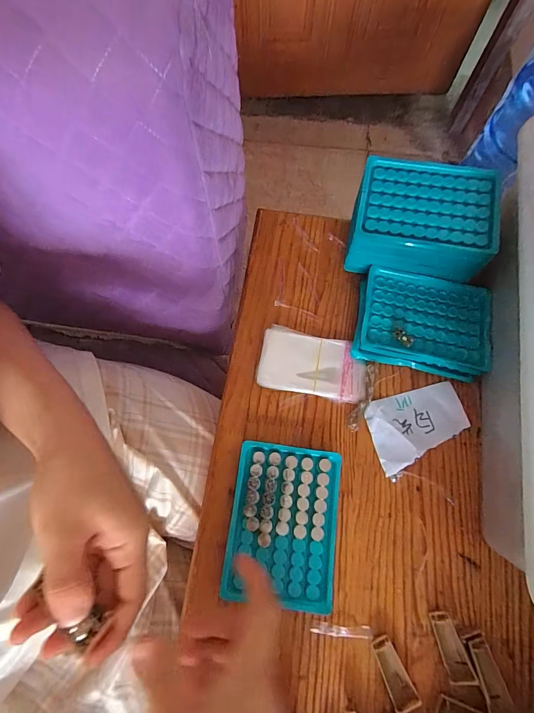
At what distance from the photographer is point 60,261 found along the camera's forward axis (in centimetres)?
35.6

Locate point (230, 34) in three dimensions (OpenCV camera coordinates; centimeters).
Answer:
(-3.3, -28.9, 32.3)

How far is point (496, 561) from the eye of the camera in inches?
12.78

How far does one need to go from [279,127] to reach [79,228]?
106.3 centimetres

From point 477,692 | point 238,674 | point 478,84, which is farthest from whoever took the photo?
point 478,84

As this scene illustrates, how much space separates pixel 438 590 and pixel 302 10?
1.351m

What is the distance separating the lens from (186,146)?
0.253 metres

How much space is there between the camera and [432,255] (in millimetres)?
348

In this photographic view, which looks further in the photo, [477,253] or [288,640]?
[477,253]

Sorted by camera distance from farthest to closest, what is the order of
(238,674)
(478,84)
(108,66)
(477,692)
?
(478,84)
(477,692)
(108,66)
(238,674)

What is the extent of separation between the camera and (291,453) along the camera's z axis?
34.0 cm

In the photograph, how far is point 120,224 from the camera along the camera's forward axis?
0.306 meters

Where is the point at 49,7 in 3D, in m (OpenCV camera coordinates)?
(-0.127, -0.204, 0.210)

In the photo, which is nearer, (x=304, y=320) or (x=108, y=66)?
(x=108, y=66)

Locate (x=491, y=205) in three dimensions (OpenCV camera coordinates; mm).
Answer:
(213, -143, 340)

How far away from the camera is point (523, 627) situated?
0.312 m

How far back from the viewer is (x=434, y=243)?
1.102 feet

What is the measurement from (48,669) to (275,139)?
128.9cm

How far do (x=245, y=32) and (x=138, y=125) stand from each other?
1.133 meters

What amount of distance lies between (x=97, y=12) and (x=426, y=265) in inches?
12.78

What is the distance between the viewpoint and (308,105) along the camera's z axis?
114.6cm

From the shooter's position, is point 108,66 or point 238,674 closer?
point 238,674

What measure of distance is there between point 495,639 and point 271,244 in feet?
1.423
